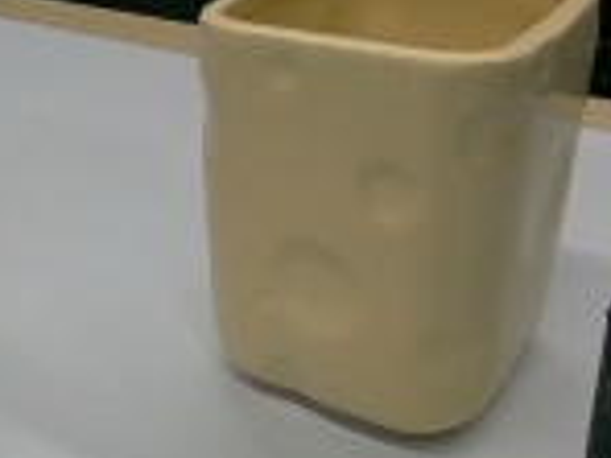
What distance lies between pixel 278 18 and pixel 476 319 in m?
0.099

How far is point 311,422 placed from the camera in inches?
10.15

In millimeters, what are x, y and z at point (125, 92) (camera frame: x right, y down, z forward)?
(-98, -74, 482)

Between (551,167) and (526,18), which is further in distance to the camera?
(526,18)

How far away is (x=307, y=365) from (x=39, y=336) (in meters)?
0.098

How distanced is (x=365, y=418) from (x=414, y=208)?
0.225 ft

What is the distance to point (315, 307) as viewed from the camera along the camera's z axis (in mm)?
236

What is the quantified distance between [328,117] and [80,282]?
0.148 m

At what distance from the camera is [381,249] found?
217mm

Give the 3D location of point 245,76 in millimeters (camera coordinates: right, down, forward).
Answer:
(-15, -36, 215)

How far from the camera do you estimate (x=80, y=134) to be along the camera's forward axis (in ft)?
1.426

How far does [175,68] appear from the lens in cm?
51.5

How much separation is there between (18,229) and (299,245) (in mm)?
169

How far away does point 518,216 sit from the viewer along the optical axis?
0.729ft

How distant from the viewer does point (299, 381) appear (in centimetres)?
25.3

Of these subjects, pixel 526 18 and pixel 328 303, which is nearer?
pixel 328 303

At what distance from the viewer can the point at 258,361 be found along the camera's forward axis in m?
0.258

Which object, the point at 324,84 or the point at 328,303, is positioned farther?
the point at 328,303

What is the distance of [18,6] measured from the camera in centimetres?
70.1

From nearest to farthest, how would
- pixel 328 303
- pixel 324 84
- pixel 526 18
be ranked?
pixel 324 84
pixel 328 303
pixel 526 18

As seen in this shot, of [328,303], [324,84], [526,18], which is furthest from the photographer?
[526,18]

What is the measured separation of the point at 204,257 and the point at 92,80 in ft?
0.676

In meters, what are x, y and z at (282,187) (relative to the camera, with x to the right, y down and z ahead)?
(-0.006, -0.010, 0.223)
